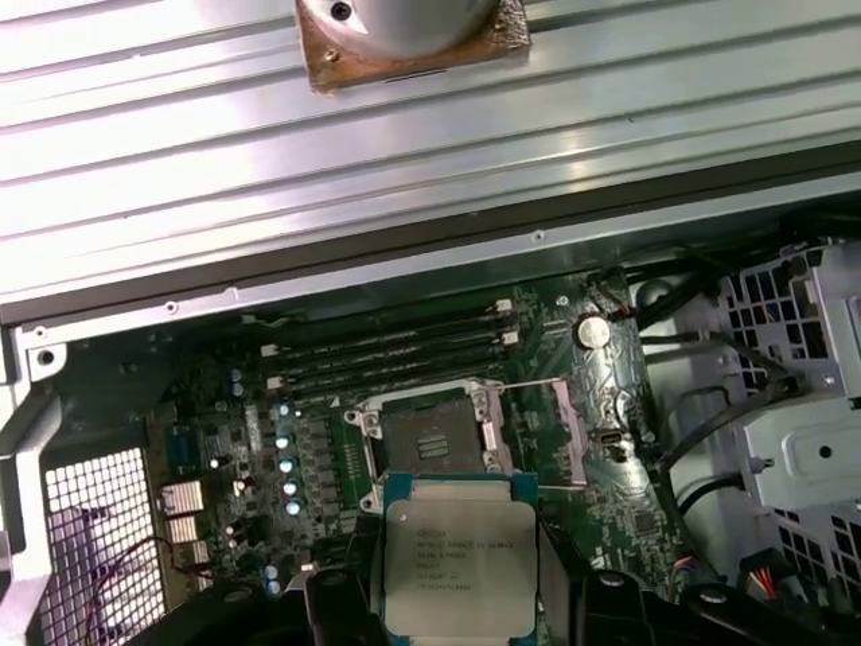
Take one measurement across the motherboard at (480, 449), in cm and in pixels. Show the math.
True size: about 30.2 cm
Edge pixels: (160, 488), (656, 429)
Apparent size = sqrt((656 - 160)^2 + (488 - 429)^2) = 499 px
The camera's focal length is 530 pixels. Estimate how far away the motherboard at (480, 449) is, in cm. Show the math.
Depth = focal length * true size / apparent size = 530 * 30.2 / 499 = 32.1 cm
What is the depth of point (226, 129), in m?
0.38
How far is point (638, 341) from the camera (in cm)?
34.0
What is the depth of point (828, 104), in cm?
36.9
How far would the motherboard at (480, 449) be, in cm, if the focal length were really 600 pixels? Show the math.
Depth = focal length * true size / apparent size = 600 * 30.2 / 499 = 36.3 cm
